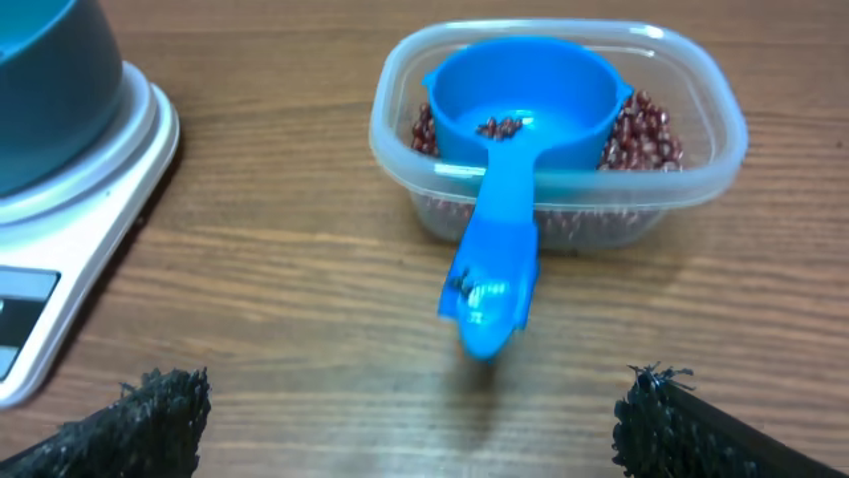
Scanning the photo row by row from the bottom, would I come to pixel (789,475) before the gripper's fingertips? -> Yes.
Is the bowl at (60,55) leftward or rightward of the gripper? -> My answer: left.
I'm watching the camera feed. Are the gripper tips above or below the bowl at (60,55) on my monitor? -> In the image, the gripper tips are below the bowl at (60,55).
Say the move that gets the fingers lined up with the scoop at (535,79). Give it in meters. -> 0.060 m right and 0.053 m up.
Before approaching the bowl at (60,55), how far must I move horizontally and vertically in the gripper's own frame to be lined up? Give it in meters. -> Go 0.166 m left and 0.066 m up.
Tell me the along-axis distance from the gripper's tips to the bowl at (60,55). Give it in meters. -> Approx. 0.139 m.
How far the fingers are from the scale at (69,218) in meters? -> 0.237 m.
